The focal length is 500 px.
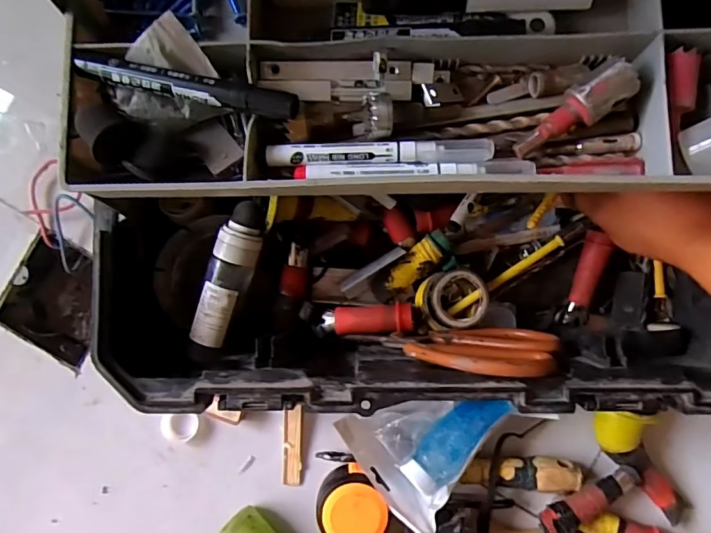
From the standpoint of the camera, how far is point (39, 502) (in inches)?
19.32

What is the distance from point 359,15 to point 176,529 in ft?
1.539

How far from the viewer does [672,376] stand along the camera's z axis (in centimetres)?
33.8

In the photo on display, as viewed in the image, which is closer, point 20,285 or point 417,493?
point 417,493

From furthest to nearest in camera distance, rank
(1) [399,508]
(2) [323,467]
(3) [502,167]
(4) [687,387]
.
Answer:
(2) [323,467] > (1) [399,508] > (4) [687,387] > (3) [502,167]

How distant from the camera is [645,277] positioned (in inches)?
17.64

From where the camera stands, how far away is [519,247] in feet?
1.491

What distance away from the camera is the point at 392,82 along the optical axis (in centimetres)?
28.8

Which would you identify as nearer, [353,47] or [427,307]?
[353,47]

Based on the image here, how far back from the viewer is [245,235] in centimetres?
38.7

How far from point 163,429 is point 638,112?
0.458 m

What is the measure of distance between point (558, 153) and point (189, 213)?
280mm

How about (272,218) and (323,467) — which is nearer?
(272,218)

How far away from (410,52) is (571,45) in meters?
0.091

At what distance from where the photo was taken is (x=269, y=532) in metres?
0.448

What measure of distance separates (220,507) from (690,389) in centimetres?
40.3

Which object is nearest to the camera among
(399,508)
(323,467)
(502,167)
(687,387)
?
(502,167)

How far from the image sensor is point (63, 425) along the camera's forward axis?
1.604ft

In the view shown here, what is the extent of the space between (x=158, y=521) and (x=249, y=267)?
27.5cm

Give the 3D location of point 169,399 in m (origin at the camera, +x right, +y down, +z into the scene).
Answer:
(-0.131, 0.093, 0.354)

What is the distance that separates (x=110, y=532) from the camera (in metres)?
0.480

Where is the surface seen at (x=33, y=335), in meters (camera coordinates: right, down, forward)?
(-0.328, 0.071, 0.514)

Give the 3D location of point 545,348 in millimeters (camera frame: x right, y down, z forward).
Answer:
(137, 59, 364)
